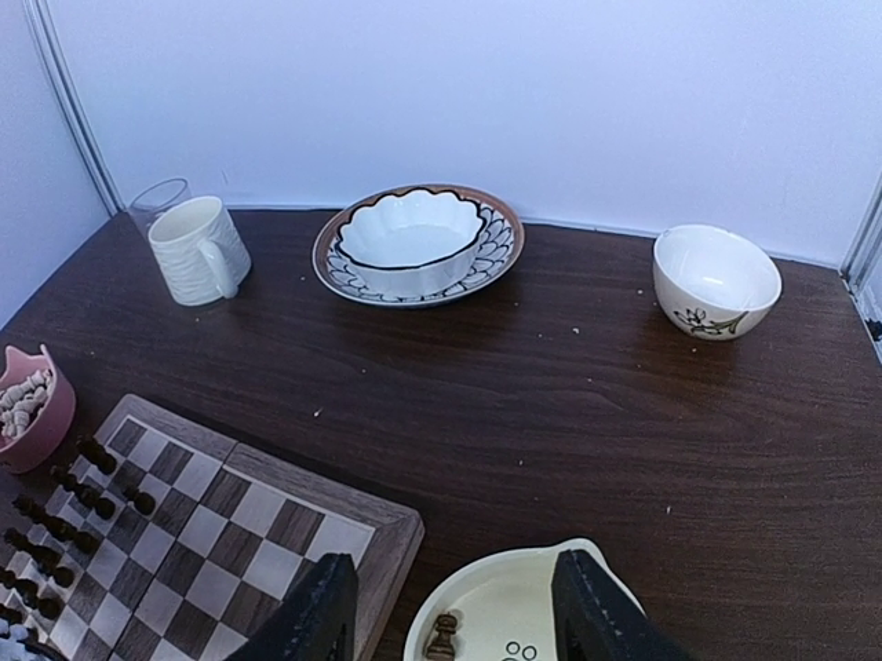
what's the forward distance to the cream bowl near 718,282 from the fingertips along the gripper's axis
Answer in centimetres. A rough figure will do. 31 centimetres
Report fingertip-to-board near 182,581 range. Answer in centimetres. A rough figure will do. 24 centimetres
In this picture, the cream bowl near 718,282 is left of the gripper or right? right
